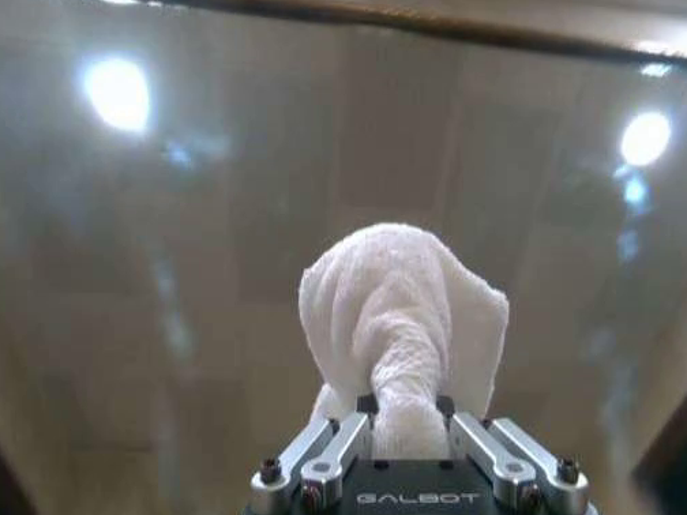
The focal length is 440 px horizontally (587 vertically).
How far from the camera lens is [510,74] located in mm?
1025

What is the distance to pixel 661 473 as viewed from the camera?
1.437m

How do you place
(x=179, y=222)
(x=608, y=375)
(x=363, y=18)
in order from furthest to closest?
(x=608, y=375), (x=179, y=222), (x=363, y=18)

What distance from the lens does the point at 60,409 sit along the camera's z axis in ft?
5.332

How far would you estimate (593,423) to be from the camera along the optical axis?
171.9 centimetres

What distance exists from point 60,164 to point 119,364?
56.6cm

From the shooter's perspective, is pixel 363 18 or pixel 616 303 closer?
pixel 363 18

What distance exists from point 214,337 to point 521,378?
107.7 centimetres

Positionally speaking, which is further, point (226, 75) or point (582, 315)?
point (582, 315)

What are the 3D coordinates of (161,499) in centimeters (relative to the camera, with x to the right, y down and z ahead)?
(-76.2, 76.7, 192.4)

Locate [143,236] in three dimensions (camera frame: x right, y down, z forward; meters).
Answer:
(-0.542, -0.044, 1.260)

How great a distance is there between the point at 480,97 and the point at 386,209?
0.327m

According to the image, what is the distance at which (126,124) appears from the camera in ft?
3.604

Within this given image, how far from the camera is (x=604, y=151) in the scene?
1.124 meters

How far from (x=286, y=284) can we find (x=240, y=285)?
137 millimetres

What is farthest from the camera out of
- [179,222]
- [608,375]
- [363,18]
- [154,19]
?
[608,375]

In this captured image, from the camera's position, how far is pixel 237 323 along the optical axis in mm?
1421

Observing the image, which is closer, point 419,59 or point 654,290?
point 419,59

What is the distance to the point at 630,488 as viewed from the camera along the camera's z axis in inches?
62.73

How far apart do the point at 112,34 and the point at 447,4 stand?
0.713 metres

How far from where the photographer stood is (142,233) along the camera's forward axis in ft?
4.124

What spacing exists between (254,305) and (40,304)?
24.63 inches

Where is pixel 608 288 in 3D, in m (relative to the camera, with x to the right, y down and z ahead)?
(0.861, 0.074, 1.362)
